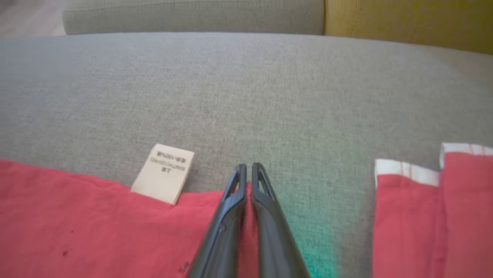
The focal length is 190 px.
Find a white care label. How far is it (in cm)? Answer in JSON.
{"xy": [163, 172], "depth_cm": 11.3}
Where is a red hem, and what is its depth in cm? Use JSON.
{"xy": [96, 216], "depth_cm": 10.3}
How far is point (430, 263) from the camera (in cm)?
6.9
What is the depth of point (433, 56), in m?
0.185
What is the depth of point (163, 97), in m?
0.155
